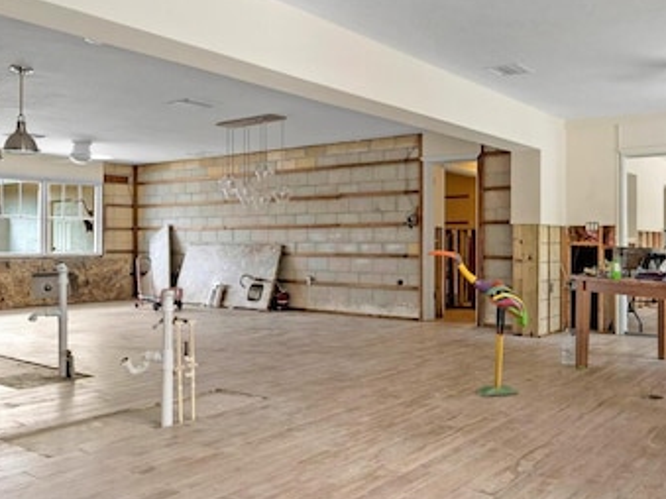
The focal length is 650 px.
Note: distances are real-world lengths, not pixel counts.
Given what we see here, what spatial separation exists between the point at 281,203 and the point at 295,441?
25.5 feet

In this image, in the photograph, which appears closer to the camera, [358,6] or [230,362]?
[358,6]

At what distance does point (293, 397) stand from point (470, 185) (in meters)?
8.20

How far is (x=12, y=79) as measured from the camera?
21.8 ft

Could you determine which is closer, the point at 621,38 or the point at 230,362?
the point at 621,38

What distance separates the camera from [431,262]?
9.12 meters

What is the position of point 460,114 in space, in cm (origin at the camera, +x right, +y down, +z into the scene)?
(120, -125, 591)

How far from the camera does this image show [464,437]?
3.63 m

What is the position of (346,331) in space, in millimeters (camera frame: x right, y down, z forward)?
(207, 1029, 8274)

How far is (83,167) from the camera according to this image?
12972 mm

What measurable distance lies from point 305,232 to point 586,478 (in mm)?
8221

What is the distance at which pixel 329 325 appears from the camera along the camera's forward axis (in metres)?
8.92

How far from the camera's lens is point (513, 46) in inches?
193

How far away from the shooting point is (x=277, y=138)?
10042 millimetres

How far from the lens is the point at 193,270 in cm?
1234

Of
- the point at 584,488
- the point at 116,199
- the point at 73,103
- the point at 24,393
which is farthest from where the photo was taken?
the point at 116,199

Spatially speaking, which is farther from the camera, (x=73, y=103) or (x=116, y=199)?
(x=116, y=199)

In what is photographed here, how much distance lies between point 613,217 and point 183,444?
581 centimetres

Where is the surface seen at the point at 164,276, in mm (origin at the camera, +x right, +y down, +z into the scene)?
(-3153, 502, 13064)

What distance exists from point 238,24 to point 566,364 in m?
3.90

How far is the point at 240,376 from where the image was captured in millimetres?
5576

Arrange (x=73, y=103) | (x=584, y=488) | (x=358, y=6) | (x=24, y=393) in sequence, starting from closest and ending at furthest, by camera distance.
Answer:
1. (x=584, y=488)
2. (x=358, y=6)
3. (x=24, y=393)
4. (x=73, y=103)

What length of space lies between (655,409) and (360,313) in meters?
6.17
